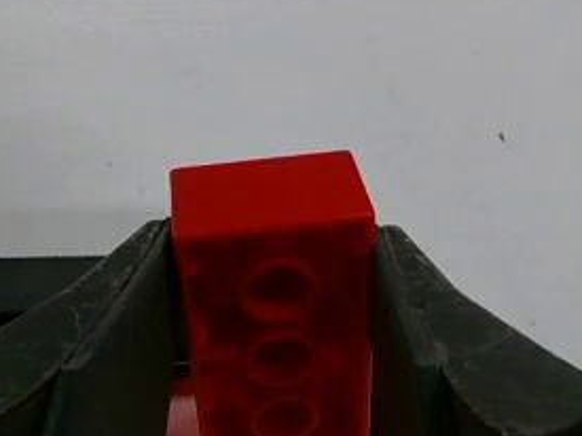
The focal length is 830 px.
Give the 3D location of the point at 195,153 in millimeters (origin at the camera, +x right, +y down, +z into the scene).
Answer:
(-46, -32, 404)

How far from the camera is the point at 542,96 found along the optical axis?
0.486 m

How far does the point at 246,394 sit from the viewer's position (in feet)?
0.493

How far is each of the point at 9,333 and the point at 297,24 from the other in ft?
1.231

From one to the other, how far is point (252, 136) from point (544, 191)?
16.9cm

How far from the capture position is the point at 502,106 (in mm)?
474

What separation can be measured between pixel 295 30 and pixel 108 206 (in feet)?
0.478

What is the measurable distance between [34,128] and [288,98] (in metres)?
0.129

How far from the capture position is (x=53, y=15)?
0.407 meters

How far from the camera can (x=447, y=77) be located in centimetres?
46.9

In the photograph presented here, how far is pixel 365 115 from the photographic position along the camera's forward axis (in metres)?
0.442

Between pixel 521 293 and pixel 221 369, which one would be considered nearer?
pixel 221 369

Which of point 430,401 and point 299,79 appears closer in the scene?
point 430,401

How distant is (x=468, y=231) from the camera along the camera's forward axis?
0.435 metres

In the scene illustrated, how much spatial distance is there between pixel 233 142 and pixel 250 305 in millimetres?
280

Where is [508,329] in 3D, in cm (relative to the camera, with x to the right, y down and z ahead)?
(2.5, 1.3, 9.5)

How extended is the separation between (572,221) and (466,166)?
0.223 feet

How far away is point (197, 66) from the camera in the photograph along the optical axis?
0.421m

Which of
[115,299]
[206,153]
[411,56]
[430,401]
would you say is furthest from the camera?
[411,56]

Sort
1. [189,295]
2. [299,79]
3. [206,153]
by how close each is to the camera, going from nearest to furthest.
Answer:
1. [189,295]
2. [206,153]
3. [299,79]

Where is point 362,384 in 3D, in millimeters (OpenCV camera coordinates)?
(13, 30, 152)

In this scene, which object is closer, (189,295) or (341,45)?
(189,295)

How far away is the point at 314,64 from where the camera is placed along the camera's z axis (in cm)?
44.4
